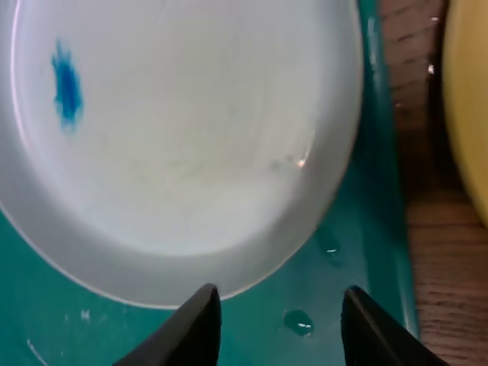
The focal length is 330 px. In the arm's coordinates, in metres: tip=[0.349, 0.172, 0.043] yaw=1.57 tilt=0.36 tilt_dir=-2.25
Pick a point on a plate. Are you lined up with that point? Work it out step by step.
Plate: pixel (182, 132)
Spot straight below the gripper: (312, 241)
Gap right in the image ~ -0.057 m
Gap up in the image ~ 0.045 m
Image right, in the arm's axes = (cos(yaw), sin(yaw)) = (cos(1.57), sin(1.57)) = (0.001, 1.000)
Image up, in the arm's axes = (-sin(yaw), cos(yaw)) = (-1.000, 0.001)
Move = gap right * image right + gap up * image up = -0.057 * (0.001, 1.000) + 0.045 * (-1.000, 0.001) = (-0.045, -0.057) m
Goal = tip + move = (0.349, 0.172) + (-0.045, -0.057) = (0.304, 0.115) m
Distance to move = sqrt((-0.045)**2 + (-0.057)**2) = 0.073 m
Lined up (within 0.02 m)? 0.073 >= 0.02, so no
